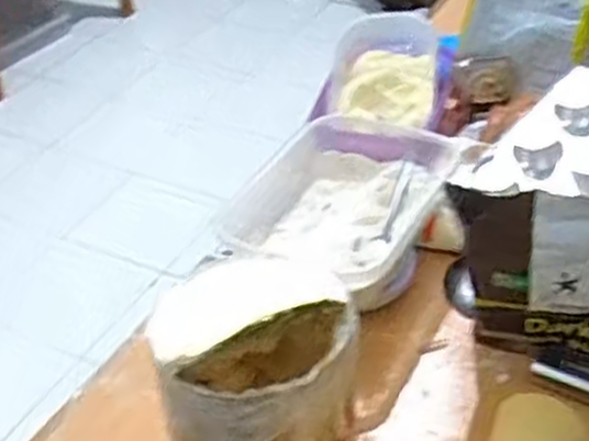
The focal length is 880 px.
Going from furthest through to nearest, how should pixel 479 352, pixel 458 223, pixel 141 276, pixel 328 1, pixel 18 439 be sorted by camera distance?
pixel 328 1, pixel 141 276, pixel 18 439, pixel 479 352, pixel 458 223

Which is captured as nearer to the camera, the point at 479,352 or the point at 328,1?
the point at 479,352

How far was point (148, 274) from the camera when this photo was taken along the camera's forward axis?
6.421 feet

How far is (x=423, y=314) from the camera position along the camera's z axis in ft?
2.721

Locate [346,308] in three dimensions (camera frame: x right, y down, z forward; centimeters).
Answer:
(3.9, 6.5, 64.9)

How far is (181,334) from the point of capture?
65.3 cm

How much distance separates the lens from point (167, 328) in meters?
0.654

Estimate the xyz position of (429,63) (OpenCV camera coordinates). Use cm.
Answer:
(16.3, -19.1, 105.7)

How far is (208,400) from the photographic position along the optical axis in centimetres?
60.7

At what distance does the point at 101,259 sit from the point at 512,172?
4.349ft

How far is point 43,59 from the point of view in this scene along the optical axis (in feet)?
8.391

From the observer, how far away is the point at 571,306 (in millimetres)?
702

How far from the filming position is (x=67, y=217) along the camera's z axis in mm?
2183

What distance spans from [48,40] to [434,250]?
208.9 cm

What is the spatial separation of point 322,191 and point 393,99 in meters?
0.192

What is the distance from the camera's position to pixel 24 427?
1.596m

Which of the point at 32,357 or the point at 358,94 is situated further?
the point at 32,357

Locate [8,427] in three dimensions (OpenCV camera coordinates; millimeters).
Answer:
(-513, 371, 1592)

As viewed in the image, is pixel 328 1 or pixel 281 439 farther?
pixel 328 1

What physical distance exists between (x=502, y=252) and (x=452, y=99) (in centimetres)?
40.4

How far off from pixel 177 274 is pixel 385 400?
120.6cm

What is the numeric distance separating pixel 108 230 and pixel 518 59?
128.2cm

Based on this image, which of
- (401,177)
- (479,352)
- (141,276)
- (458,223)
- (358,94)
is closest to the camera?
(458,223)
